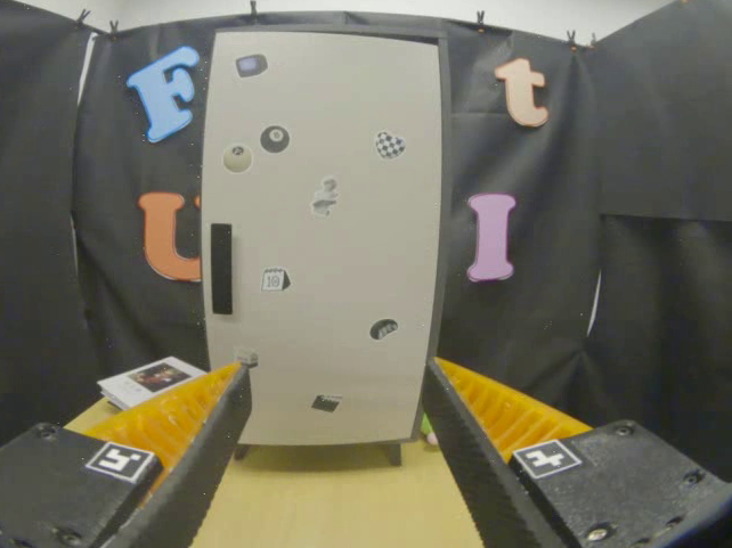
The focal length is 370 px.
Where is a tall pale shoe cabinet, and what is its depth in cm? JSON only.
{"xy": [327, 232], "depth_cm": 56.0}
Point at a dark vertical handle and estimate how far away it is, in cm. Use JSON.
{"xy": [220, 269], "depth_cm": 56.0}
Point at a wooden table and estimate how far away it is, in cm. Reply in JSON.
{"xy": [327, 506], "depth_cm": 50.8}
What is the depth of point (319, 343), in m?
0.581
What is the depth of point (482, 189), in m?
1.085
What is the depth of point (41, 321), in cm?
91.4
